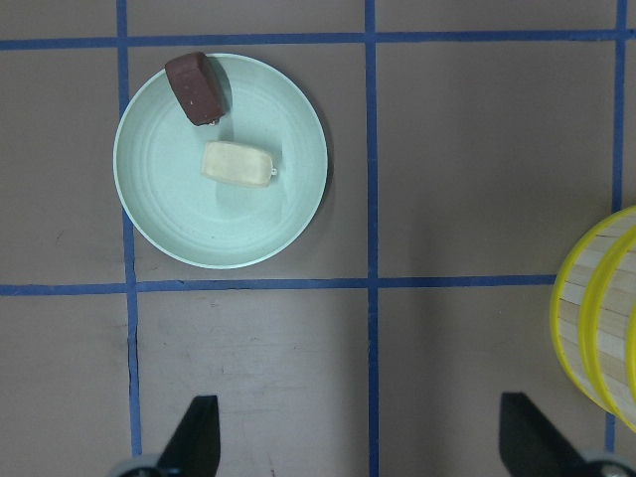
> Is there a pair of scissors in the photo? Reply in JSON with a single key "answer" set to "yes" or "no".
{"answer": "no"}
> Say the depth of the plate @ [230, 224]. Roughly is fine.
approximately 0.45m
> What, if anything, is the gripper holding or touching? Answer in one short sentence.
The gripper isn't holding or touching anything.
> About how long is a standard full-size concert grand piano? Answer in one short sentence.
A concert grand piano is about 2.7 metres long.
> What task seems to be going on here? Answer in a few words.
Moving small blocks to or from a plate
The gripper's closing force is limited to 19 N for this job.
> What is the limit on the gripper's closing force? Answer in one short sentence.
The closing force is limited to 19 N.
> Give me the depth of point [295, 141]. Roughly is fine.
approximately 0.45m
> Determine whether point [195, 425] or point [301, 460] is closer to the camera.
point [195, 425]
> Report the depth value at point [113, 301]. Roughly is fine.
approximately 0.46m
